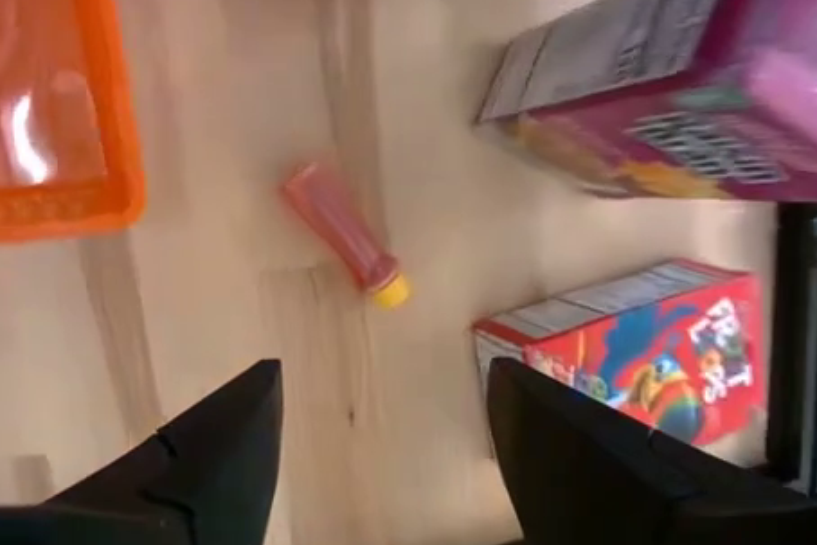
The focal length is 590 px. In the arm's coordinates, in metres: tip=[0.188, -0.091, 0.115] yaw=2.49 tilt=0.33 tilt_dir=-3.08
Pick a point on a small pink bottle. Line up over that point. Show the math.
Small pink bottle: pixel (342, 234)
Spot straight below the gripper: (286, 288)
Offset right in the image ≈ 0.021 m
Offset up in the image ≈ 0.021 m
Image right, in the arm's axes = (cos(yaw), sin(yaw)) = (cos(2.49), sin(2.49)) = (-0.795, 0.606)
Image up, in the arm's axes = (-sin(yaw), cos(yaw)) = (-0.606, -0.795)
Move = offset right × image right + offset up × image up = 0.021 × (-0.795, 0.606) + 0.021 × (-0.606, -0.795) = (-0.029, -0.004) m
Target = tip + move = (0.188, -0.091) + (-0.029, -0.004) = (0.159, -0.095) m
Distance to move = √((-0.029)² + (-0.004)²) = 0.029 m
Lined up already (within 0.02 m)? 0.029 ≥ 0.02, so no
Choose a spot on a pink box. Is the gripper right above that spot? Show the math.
Pink box: pixel (688, 78)
Spot straight below the gripper: (286, 288)
Offset right in the image ≈ 0.086 m
Offset up in the image ≈ 0.065 m
Image right, in the arm's axes = (cos(yaw), sin(yaw)) = (cos(2.49), sin(2.49)) = (-0.795, 0.606)
Image up, in the arm's axes = (-sin(yaw), cos(yaw)) = (-0.606, -0.795)
Move = offset right × image right + offset up × image up = 0.086 × (-0.795, 0.606) + 0.065 × (-0.606, -0.795) = (-0.108, 0.000) m
Target = tip + move = (0.188, -0.091) + (-0.108, 0.000) = (0.080, -0.091) m
Distance to move = √((-0.108)² + 0.000²) = 0.108 m
Lined up (within 0.02 m)? 0.108 ≥ 0.02, so no
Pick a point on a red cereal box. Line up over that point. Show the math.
Red cereal box: pixel (625, 357)
Spot straight below the gripper: (286, 288)
Offset right in the image ≈ 0.132 m
Offset up in the image ≈ -0.029 m
Image right, in the arm's axes = (cos(yaw), sin(yaw)) = (cos(2.49), sin(2.49)) = (-0.795, 0.606)
Image up, in the arm's axes = (-sin(yaw), cos(yaw)) = (-0.606, -0.795)
Move = offset right × image right + offset up × image up = 0.132 × (-0.795, 0.606) + (-0.029) × (-0.606, -0.795) = (-0.087, 0.103) m
Target = tip + move = (0.188, -0.091) + (-0.087, 0.103) = (0.101, 0.012) m
Distance to move = √((-0.087)² + 0.103²) = 0.135 m
Lined up already (within 0.02 m)? 0.135 ≥ 0.02, so no
